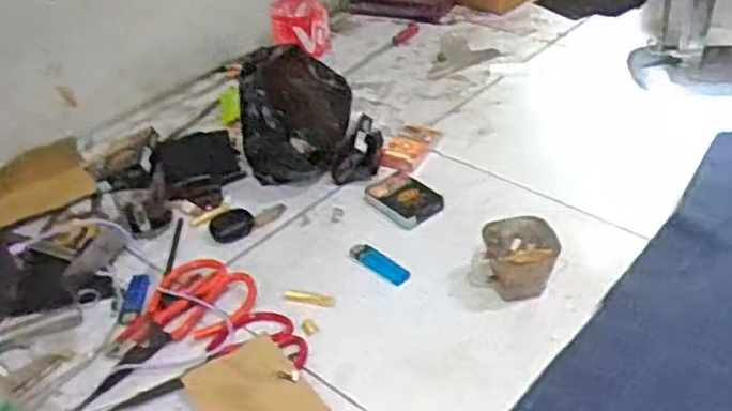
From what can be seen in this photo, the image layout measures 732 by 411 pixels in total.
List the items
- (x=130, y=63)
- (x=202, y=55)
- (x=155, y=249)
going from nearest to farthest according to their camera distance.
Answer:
(x=155, y=249) → (x=130, y=63) → (x=202, y=55)

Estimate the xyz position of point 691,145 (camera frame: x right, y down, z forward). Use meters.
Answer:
(0.498, -0.092, 1.182)

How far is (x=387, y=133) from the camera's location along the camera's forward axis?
1.08m

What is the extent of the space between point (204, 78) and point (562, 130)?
0.59 m

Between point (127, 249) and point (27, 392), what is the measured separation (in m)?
0.22

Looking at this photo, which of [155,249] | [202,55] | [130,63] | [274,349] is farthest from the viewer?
[202,55]

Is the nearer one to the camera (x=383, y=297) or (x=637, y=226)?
(x=383, y=297)

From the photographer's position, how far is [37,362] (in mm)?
809

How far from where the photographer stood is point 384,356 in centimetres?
82.2

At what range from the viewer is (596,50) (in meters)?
1.28

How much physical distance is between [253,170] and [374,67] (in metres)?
0.33

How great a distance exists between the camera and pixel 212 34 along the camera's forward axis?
123.6 cm

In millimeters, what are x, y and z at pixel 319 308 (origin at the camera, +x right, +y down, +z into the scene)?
(-51, 113, 847)

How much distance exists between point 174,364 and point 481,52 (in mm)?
772

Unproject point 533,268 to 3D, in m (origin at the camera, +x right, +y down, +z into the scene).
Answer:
(0.183, 0.068, 0.845)

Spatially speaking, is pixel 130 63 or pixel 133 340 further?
pixel 130 63

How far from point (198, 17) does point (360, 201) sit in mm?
437

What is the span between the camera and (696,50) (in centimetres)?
119.8

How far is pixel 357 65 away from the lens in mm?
1303

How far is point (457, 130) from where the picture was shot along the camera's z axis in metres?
1.13

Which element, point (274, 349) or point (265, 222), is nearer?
point (274, 349)

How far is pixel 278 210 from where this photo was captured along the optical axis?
3.300 ft

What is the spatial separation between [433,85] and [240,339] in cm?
60.7
